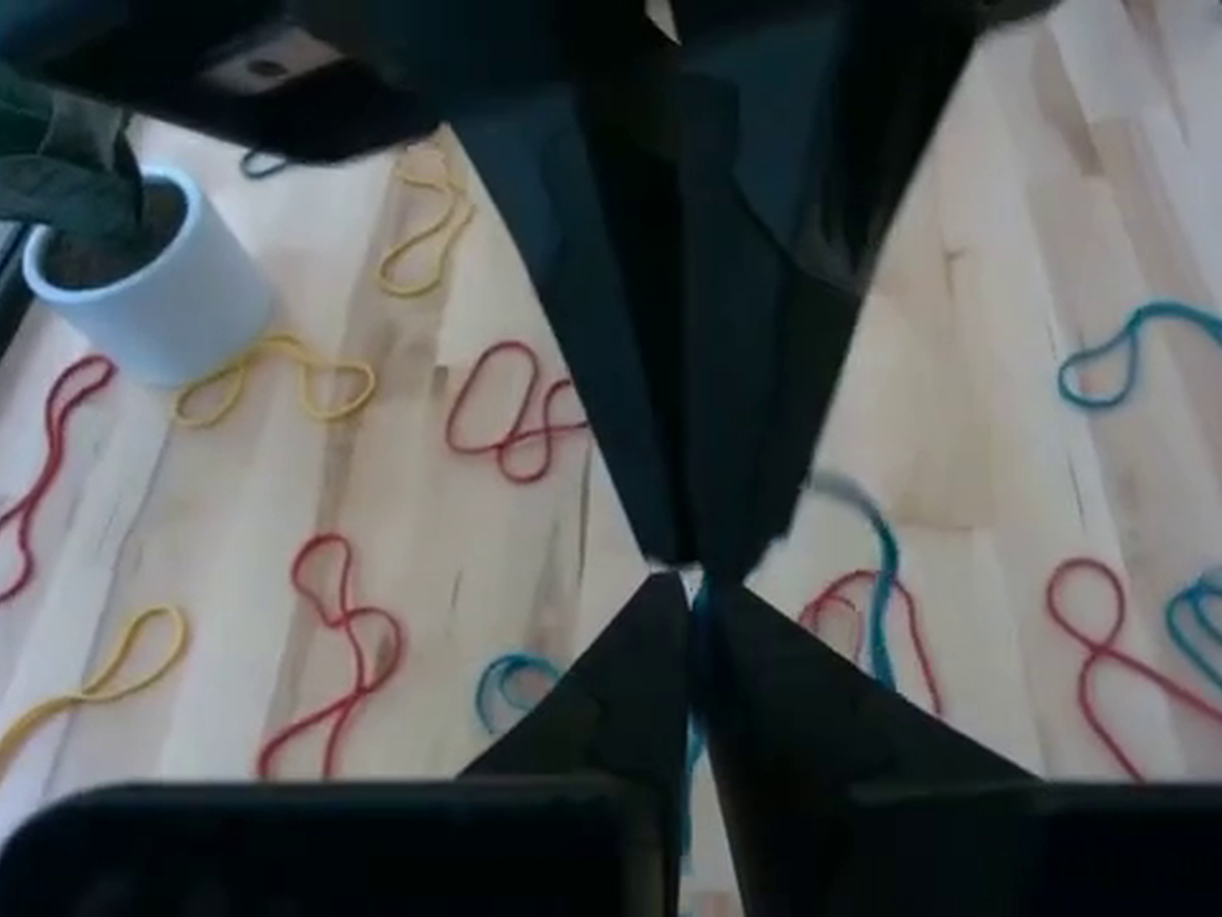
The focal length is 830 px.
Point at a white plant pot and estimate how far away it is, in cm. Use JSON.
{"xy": [184, 314], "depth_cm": 42.0}
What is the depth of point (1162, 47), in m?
0.474
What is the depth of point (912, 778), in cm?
5.8
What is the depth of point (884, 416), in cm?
37.7
